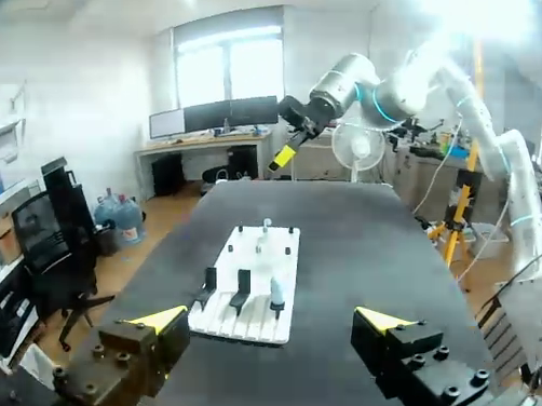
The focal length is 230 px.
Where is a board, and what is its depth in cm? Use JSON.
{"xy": [257, 257], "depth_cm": 44.8}
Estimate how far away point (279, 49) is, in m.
2.20
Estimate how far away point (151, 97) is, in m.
2.52
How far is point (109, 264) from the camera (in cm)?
164.6
